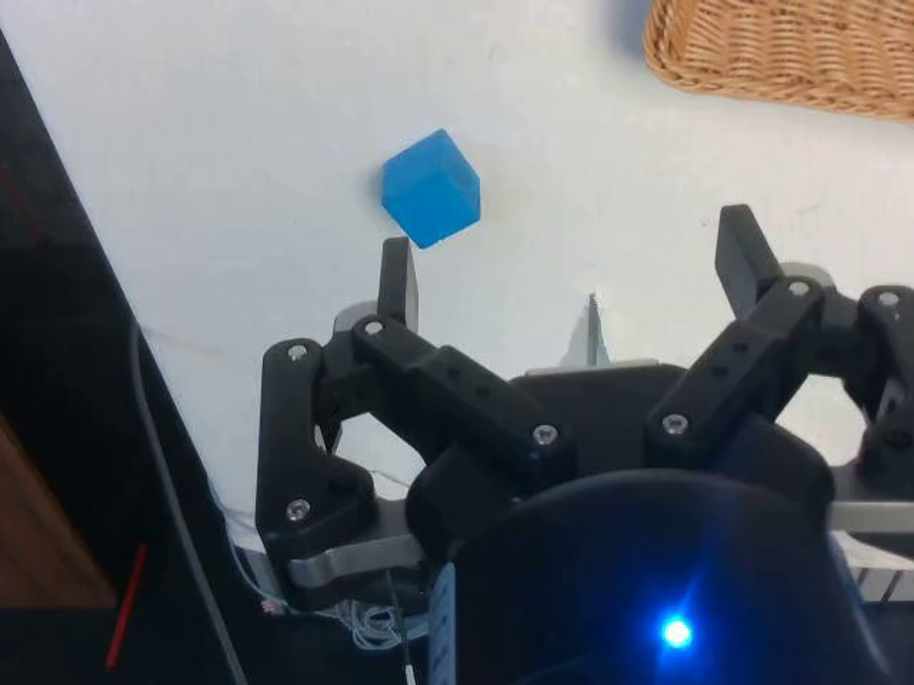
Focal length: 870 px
- Would the blue cube make it through a 0.04 m-wide passage? Yes or no?
= no
- Depth of the wicker basket from the viewer? Report lengths in m. A rough figure will do.
= 0.52
- what depth is the blue cube at
Report lengths in m. A rough figure will do.
= 0.57
